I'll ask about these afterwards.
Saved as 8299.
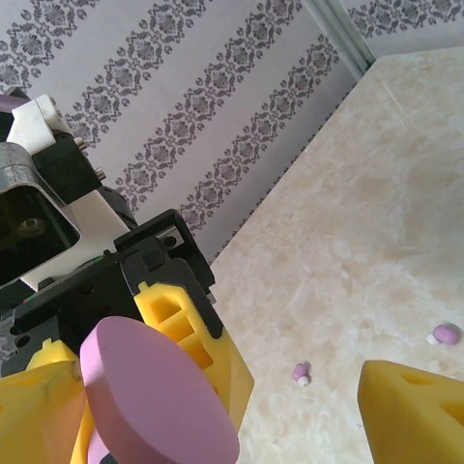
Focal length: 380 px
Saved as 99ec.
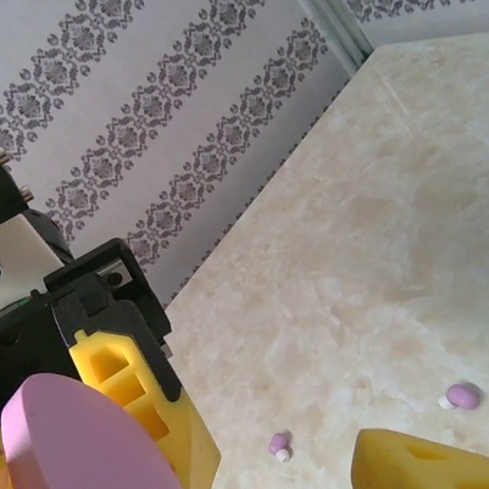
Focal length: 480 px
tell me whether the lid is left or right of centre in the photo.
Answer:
Left.
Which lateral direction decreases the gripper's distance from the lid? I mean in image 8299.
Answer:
Left.
